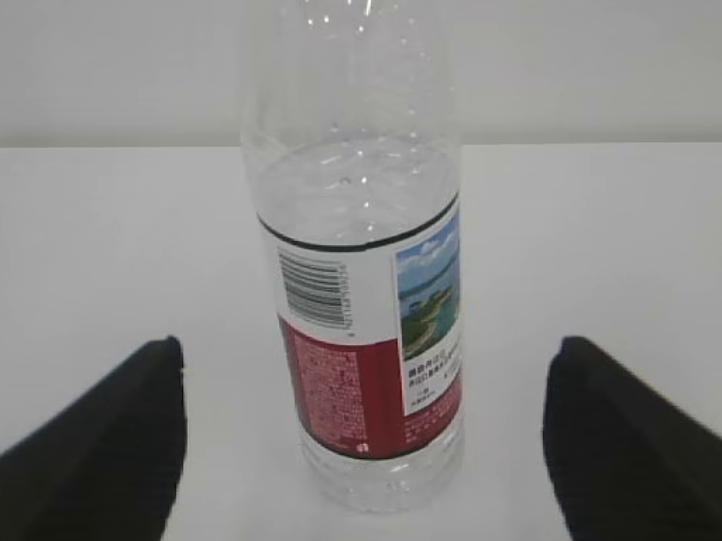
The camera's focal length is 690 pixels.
Could you check which is nearer to the camera, pixel x=447, y=247 or pixel x=570, y=250?
=> Pixel x=447, y=247
Could you check which is nearer to the camera, pixel x=616, y=155 or pixel x=415, y=350?
=> Pixel x=415, y=350
Could you check which is nearer to the camera, pixel x=420, y=414 or pixel x=147, y=11?
=> Pixel x=420, y=414
What's the spatial distance between pixel x=570, y=250 and pixel x=415, y=350?
=> 19 centimeters
Give the depth of pixel x=298, y=350 relative to the camera.
=> 22 centimeters
I want to know how far pixel x=298, y=350 is from pixel x=616, y=155.
=> 31 centimeters
Compute the norm of the vector from pixel x=447, y=247 to pixel x=147, y=11.
=> 33 centimeters
